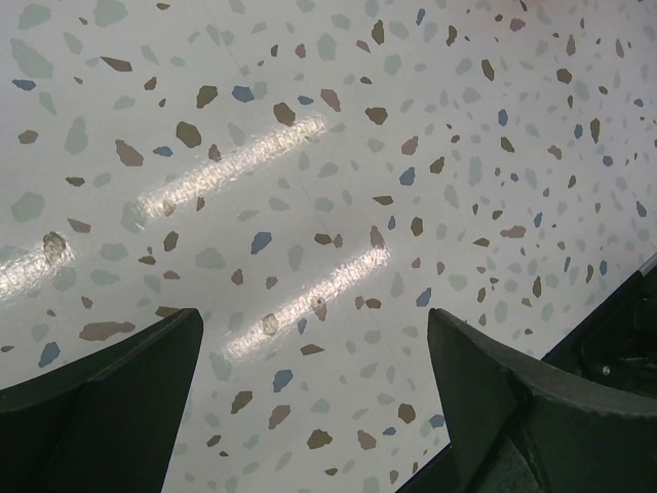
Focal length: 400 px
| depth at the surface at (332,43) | 31.2 centimetres. |
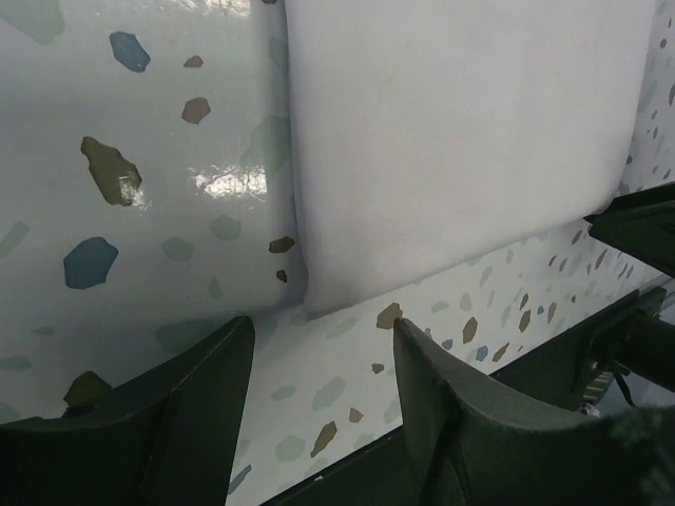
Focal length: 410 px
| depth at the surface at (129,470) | 6.1 centimetres. |
